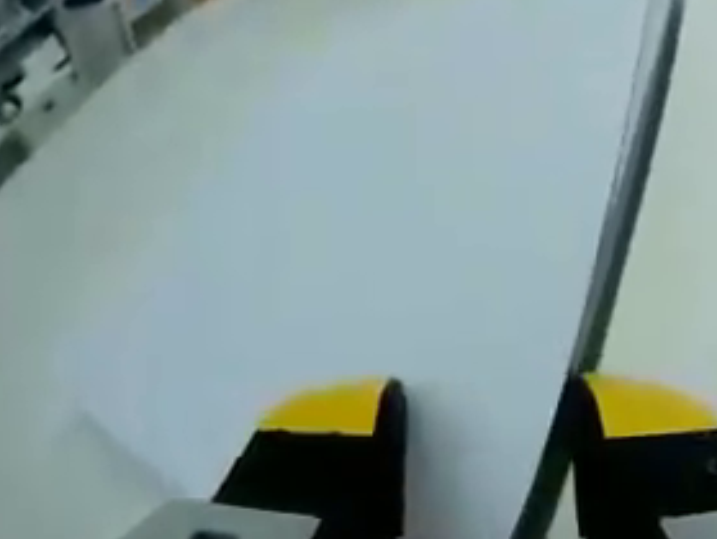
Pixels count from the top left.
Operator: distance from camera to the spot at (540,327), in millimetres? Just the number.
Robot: 127
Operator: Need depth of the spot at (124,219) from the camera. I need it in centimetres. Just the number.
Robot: 36.6
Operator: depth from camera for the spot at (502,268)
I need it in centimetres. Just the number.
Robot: 14.6
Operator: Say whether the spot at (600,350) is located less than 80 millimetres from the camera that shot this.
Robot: No.
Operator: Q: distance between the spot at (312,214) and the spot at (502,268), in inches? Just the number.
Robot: 3.8
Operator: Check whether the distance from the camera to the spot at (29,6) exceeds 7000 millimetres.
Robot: No.
